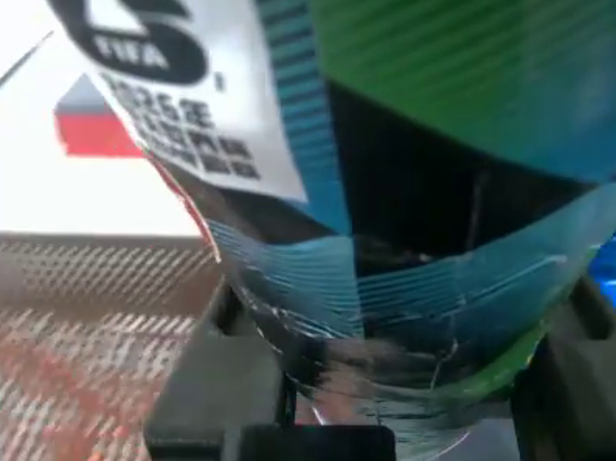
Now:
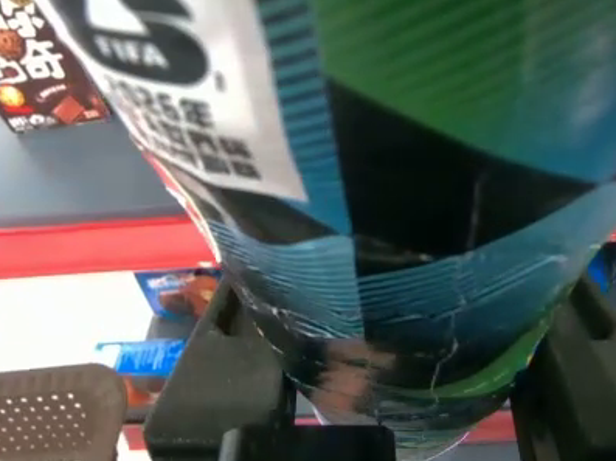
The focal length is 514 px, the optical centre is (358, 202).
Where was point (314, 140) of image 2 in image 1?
on the gripper
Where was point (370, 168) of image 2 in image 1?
on the gripper
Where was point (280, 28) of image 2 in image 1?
on the gripper
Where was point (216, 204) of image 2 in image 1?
on the gripper
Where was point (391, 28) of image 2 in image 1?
on the gripper
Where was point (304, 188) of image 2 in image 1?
on the gripper
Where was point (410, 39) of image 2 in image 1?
on the gripper
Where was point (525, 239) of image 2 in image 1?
on the gripper
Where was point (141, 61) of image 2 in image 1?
on the gripper
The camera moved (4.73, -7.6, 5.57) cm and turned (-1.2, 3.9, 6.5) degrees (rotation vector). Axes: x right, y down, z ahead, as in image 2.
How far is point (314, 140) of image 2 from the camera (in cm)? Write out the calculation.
Match in image 1: it moves with the camera, so can't triangulate
Depth: about 3.7 cm
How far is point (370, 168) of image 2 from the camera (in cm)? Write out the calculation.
Match in image 1: it moves with the camera, so can't triangulate
Depth: about 3.9 cm
